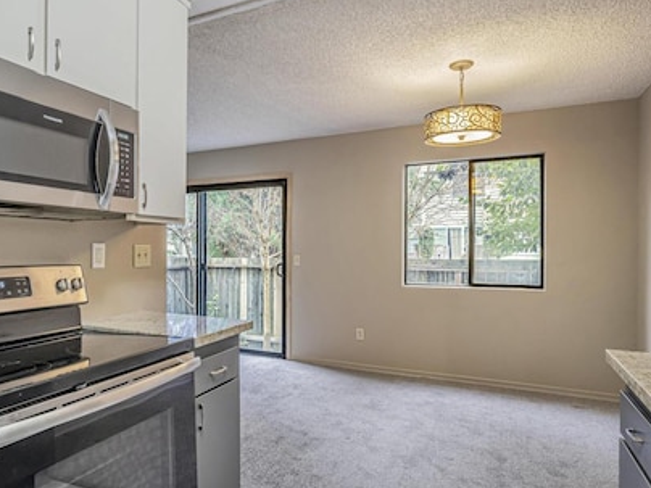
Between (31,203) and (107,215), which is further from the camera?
(107,215)

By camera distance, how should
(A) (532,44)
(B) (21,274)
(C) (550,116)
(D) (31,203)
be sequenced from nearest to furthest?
1. (D) (31,203)
2. (B) (21,274)
3. (A) (532,44)
4. (C) (550,116)

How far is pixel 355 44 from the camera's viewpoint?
267cm

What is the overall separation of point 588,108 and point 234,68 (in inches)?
118

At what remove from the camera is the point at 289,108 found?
387cm

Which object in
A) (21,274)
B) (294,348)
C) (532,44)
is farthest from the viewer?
(294,348)

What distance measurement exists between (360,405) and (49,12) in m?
3.26

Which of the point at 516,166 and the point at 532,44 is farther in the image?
the point at 516,166

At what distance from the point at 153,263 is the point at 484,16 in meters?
2.11

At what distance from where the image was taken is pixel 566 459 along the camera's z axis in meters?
2.86

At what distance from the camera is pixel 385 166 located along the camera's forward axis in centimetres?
462

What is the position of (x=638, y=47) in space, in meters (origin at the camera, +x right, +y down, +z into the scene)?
(1.84, -1.17, 2.91)

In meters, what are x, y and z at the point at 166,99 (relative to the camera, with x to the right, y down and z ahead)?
(-0.69, -0.63, 1.88)

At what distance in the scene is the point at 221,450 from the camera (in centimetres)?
184

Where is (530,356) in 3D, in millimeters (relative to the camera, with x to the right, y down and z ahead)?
(1761, 982, 4193)

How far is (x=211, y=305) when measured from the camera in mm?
5369

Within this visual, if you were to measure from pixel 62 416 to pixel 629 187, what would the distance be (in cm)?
434

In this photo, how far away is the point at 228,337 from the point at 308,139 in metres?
3.39

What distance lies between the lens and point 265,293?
5.21m

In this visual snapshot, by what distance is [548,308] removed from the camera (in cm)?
415

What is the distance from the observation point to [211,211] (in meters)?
5.36

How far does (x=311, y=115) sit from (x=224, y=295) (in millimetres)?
2431

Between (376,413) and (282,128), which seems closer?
(376,413)
